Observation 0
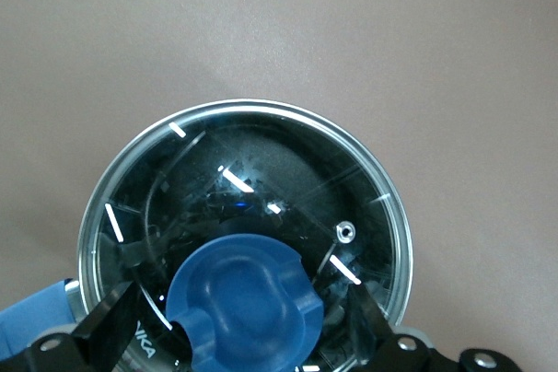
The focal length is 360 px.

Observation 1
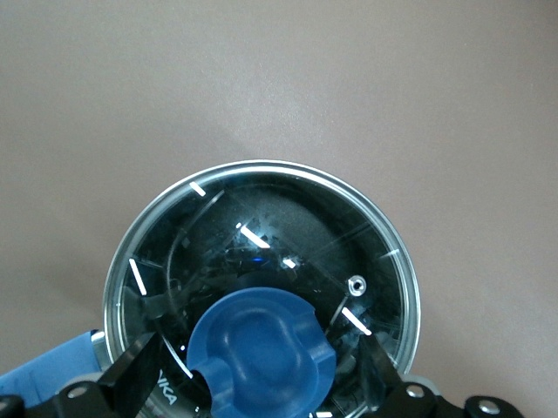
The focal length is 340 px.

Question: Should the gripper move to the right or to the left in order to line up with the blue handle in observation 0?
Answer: left

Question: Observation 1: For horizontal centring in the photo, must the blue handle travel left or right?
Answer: right

